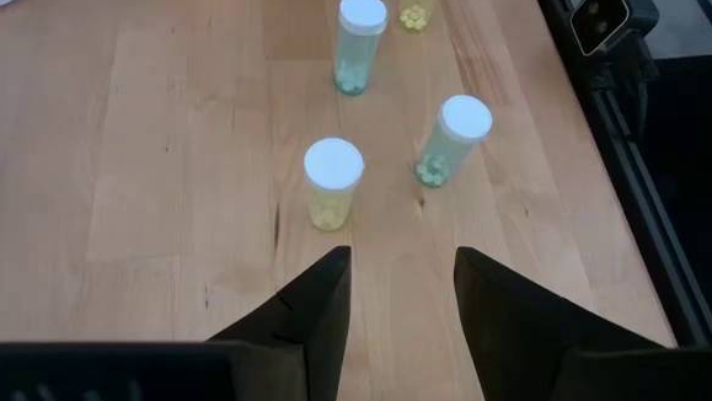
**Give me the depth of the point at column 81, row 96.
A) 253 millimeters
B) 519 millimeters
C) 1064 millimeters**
A) 253 millimeters

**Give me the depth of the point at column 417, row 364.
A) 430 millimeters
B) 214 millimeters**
B) 214 millimeters

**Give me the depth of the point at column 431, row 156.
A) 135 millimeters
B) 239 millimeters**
B) 239 millimeters

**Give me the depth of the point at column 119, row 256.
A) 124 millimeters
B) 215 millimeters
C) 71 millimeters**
B) 215 millimeters

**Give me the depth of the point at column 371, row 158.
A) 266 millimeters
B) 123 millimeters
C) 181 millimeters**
A) 266 millimeters

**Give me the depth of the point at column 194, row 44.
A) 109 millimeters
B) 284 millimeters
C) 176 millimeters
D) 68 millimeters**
B) 284 millimeters

